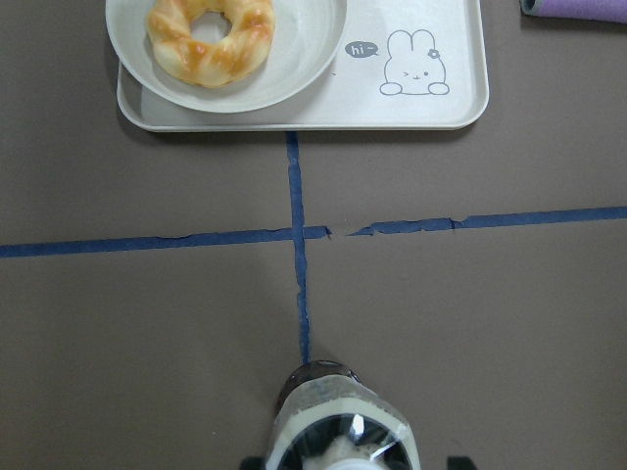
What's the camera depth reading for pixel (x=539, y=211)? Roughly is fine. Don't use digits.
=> Fifteen inches
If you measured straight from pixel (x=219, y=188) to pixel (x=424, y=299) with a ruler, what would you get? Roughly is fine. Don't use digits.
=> Seven inches
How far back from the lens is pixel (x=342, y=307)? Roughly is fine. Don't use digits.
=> Fourteen inches
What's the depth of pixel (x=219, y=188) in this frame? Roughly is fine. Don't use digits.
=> Fifteen inches
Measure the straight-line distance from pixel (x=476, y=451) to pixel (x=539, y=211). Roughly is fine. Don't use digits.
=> Eight inches
